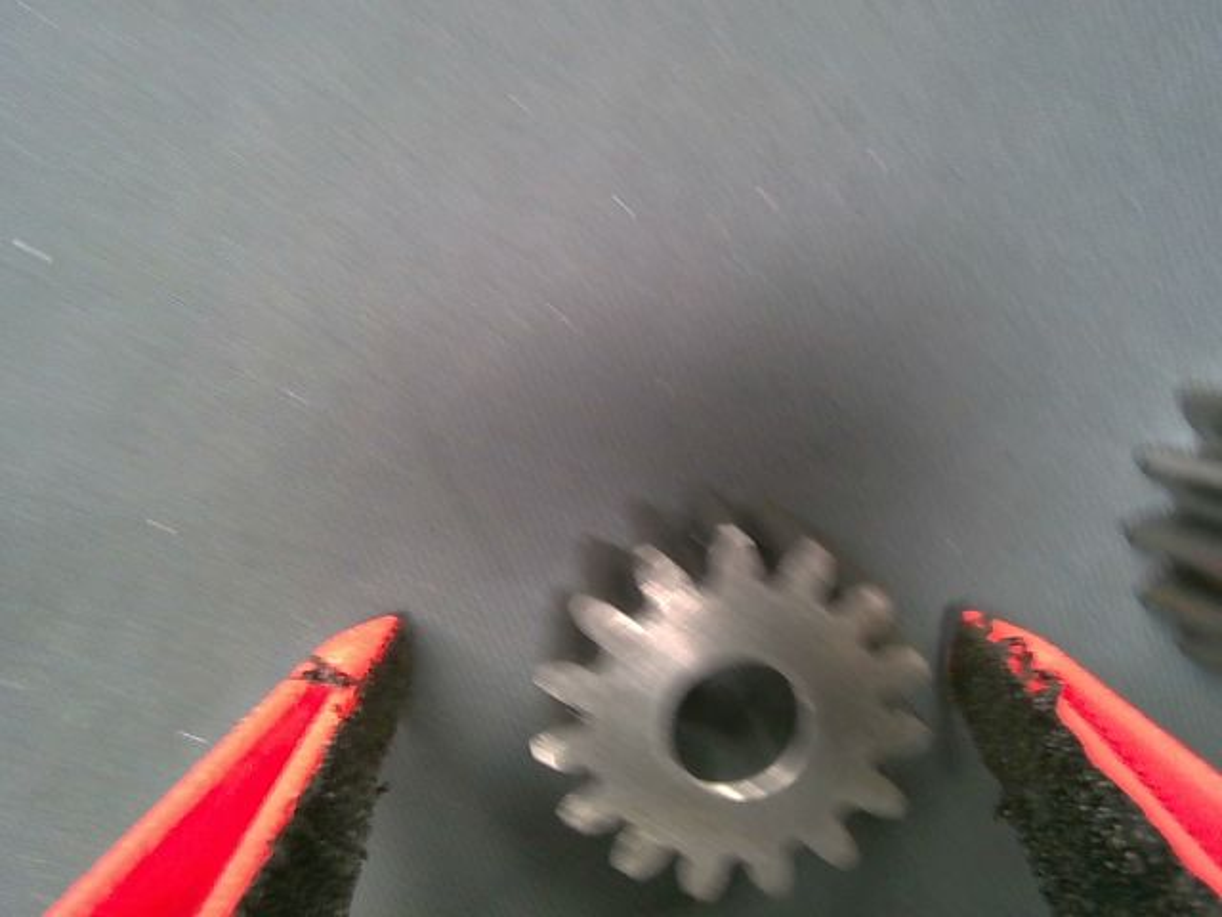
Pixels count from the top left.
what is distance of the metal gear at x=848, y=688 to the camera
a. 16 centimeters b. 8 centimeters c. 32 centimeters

b. 8 centimeters

